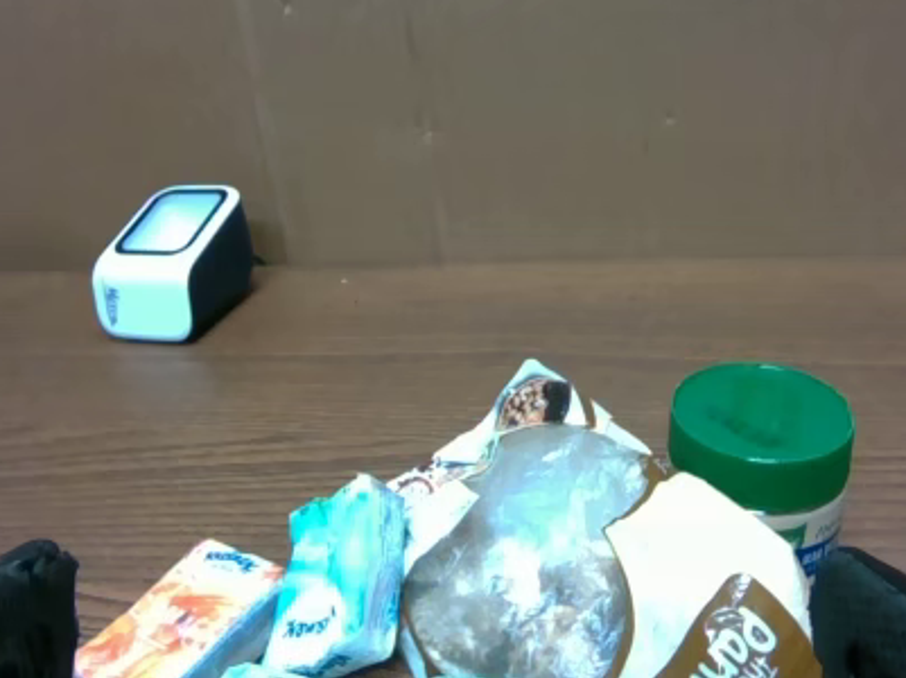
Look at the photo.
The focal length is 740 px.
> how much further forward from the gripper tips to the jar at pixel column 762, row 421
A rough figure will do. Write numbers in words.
one hundred sixty-one millimetres
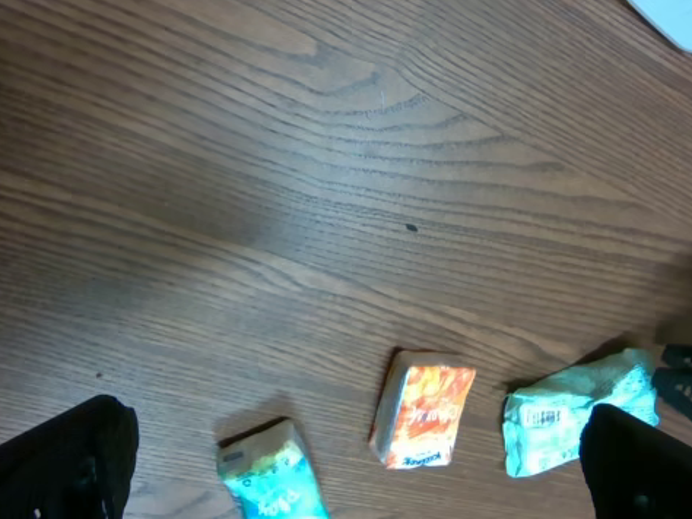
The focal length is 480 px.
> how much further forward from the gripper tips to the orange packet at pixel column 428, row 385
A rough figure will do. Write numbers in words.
one hundred sixty-seven millimetres
